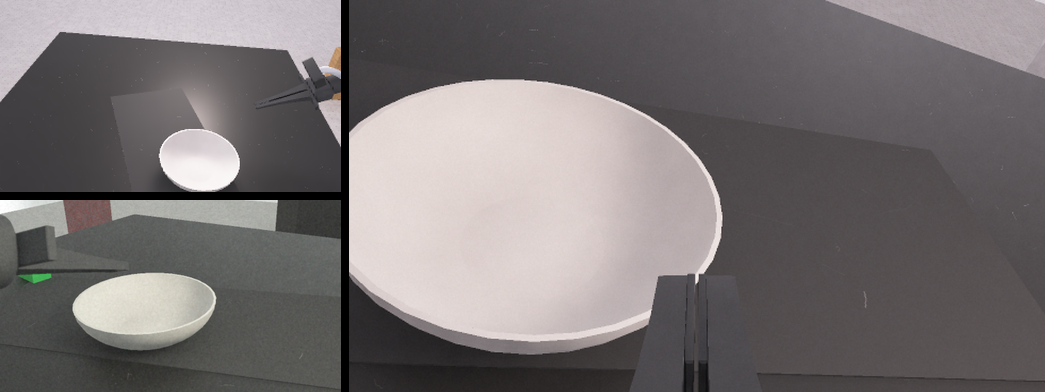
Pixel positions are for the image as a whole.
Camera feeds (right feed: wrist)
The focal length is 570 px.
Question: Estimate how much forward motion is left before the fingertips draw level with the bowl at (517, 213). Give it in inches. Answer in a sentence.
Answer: In the gripper's forward direction, the gap from the tips to the bowl at (517, 213) measures 7.7 in.

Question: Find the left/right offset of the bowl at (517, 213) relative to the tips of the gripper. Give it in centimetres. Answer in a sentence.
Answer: With respect to the gripper tips, the lateral displacement of the bowl at (517, 213) is 10.6 cm left.

